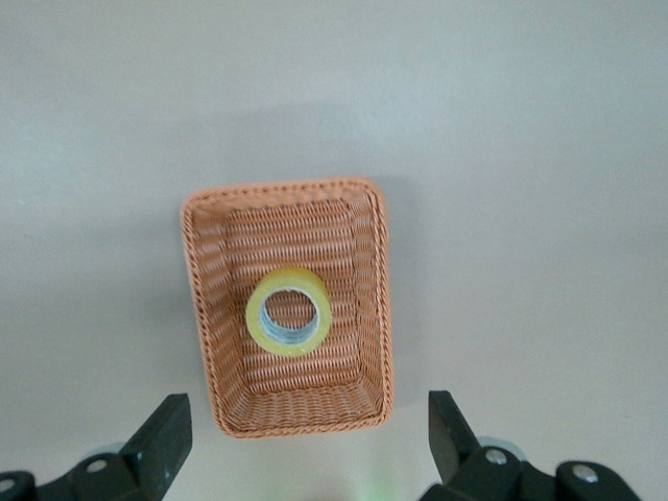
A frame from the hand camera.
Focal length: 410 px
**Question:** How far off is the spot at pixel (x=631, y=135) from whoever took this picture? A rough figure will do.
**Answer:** 522mm.

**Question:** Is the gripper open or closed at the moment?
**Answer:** It is open.

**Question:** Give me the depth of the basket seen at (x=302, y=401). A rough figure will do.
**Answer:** 580mm.

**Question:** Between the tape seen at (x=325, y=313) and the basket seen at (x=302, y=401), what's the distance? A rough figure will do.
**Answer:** 149mm.

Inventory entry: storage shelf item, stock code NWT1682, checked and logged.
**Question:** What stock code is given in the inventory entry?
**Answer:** The stock code is NWT1682.

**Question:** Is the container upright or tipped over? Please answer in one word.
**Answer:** Upright

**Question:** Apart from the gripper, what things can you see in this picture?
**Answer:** There is a woven brown basket with a roll of yellow tape in it, on a pale surface.

